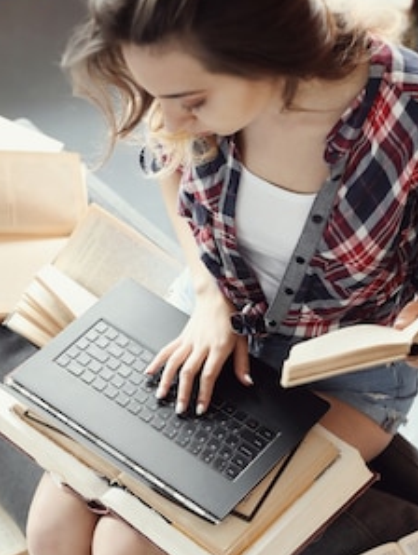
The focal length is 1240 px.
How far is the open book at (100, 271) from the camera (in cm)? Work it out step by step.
Edge pixels: (129, 224), (36, 347)
Real size ≈ 23.0 cm
Size in the image = sqrt((129 - 36)^2 + (347 - 224)^2) = 154 px
Depth = focal length * real size / size in the image = 1240 * 23.0 / 154 = 185.2 cm
